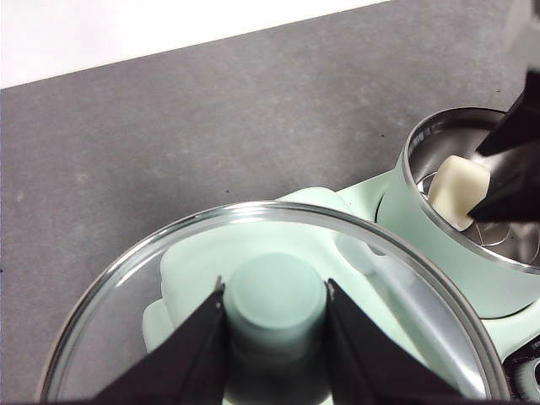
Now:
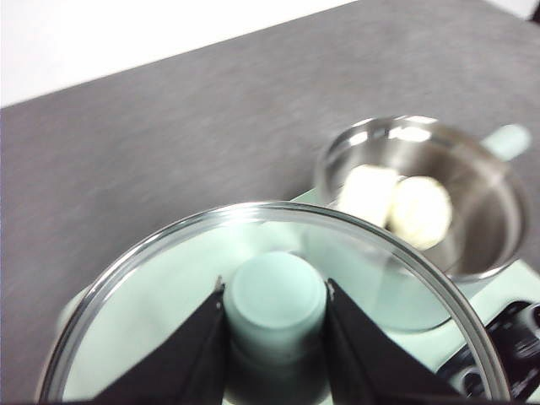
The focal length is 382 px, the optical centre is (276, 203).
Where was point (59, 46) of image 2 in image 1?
[143, 15]
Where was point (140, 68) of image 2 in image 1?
[212, 43]
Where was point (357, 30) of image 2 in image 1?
[426, 22]
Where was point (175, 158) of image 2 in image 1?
[245, 132]
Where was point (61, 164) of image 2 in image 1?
[139, 128]
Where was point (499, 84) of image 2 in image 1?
out of view
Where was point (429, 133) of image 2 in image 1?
hidden
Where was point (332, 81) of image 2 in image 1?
[401, 71]
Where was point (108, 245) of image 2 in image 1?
[183, 207]
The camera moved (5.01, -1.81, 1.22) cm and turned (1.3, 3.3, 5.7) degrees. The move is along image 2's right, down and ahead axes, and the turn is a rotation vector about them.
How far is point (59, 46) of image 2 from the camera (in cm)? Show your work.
Same point in image 1: (143, 15)
Lens distortion: small
Corrected for the turn = (143, 15) rotated by (-1.3, -3.3, -5.7) degrees = (101, 37)
Disparity in x = 101 − 59 = 42 px
Pixels from centre = 101 − 276 = -175 px
Depth = (focal length × move right − pixels from centre × move ahead) / disparity = (382 × 5.01 − (-175) × 1.22) / 42 = (1913.82 − (-213.5)) / 42 = 2127.32 / 42 = 50.7 cm
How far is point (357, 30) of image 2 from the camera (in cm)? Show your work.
Same point in image 1: (426, 22)
Lens distortion: small
Corrected for the turn = (426, 22) rotated by (-1.3, -3.3, -5.7) degrees = (382, 23)
Disparity in x = 382 − 357 = 25 px
Pixels from centre = 382 − 276 = 106 px
Depth = (focal length × move right − pixels from centre × move ahead) / disparity = (382 × 5.01 − 106 × 1.22) / 25 = (1913.82 − 129.32) / 25 = 1784.5 / 25 = 71.4 cm
